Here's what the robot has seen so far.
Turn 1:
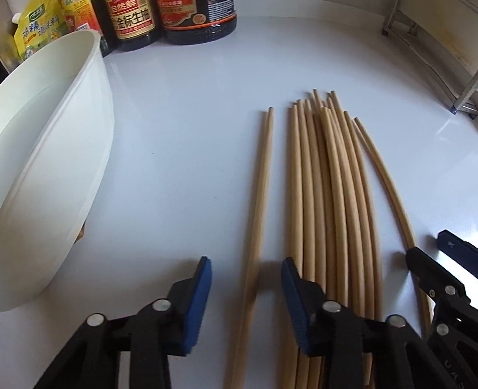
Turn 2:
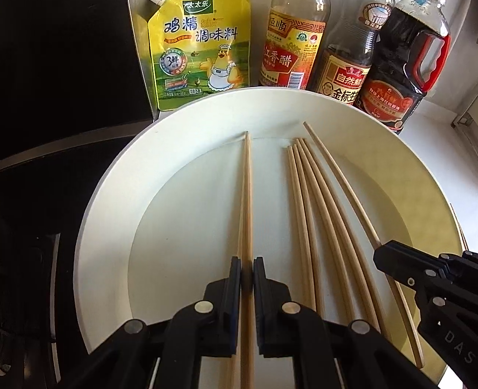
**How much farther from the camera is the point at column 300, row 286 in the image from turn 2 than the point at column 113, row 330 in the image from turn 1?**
3.5 in

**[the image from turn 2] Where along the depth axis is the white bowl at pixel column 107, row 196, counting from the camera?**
5.2 in

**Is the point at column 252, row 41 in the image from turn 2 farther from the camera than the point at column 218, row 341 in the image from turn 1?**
yes

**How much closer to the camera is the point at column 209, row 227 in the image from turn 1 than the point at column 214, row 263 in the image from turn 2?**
1.0 in

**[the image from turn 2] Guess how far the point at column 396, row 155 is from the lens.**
7.0 in

